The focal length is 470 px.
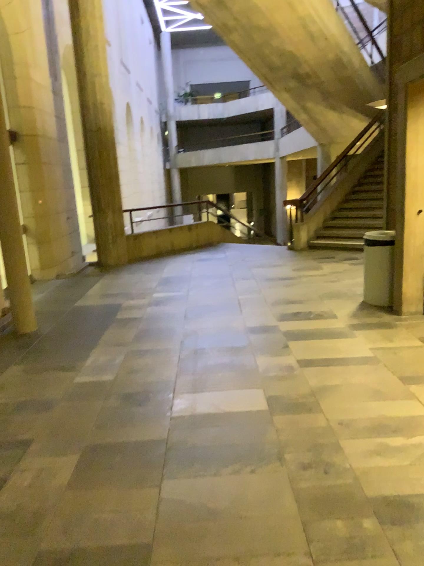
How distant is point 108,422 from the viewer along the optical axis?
2791 millimetres

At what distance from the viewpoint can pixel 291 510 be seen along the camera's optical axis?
77.7 inches

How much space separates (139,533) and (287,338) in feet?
7.84

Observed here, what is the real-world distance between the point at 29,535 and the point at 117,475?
471 mm

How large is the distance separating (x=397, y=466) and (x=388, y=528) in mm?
432

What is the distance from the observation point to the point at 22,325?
15.0 feet

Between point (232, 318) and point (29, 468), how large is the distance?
8.49 ft

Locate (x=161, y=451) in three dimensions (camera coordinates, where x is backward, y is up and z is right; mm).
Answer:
(-2465, -913, -262)

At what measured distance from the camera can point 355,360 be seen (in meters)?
3.49

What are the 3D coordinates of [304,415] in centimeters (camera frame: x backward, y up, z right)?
(-274, -81, 55)

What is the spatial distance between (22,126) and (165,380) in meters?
3.21

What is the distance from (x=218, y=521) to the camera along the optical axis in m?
1.94

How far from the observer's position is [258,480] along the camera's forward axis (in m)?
2.19

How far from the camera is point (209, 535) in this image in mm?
1865

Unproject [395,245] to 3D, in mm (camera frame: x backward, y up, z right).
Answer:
(-4555, 304, 1786)

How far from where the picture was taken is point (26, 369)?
12.1 feet

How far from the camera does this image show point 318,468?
2236 mm

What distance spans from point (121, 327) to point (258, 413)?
2124mm
